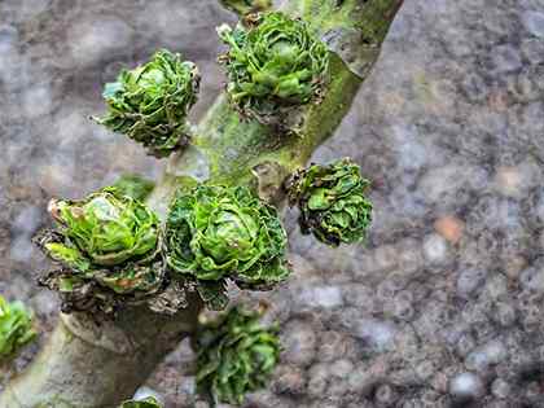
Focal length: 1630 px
Looking at the picture, what's the actual width of the small sprout near column 102, row 250, in centimeters? No need to be exact. Approx. 4 cm.
Looking at the picture, what's the actual width of the green sprout head near column 226, row 238, in centimeters? No need to be exact. Approx. 4 cm.
How far from the green sprout head near column 226, row 238 is the small sprout near column 102, row 250, in centimeters? No need to be exact. Approx. 3 cm.
